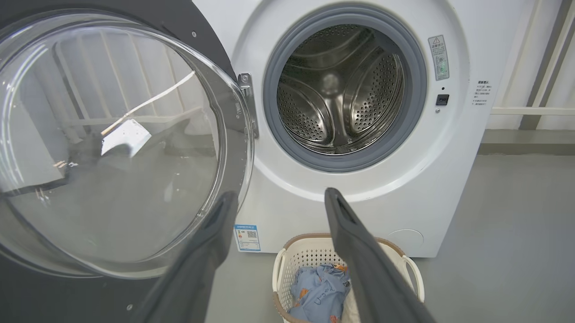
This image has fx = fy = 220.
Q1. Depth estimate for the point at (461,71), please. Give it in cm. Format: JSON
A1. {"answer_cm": 39.7}

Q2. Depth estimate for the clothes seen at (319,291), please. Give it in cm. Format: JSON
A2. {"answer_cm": 48.2}

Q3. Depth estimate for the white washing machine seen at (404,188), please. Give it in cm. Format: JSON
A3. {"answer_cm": 50.9}

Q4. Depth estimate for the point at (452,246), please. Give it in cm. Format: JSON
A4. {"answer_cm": 66.0}

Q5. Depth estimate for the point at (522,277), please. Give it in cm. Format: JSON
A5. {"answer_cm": 54.9}

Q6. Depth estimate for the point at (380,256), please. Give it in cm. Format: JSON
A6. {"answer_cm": 7.2}

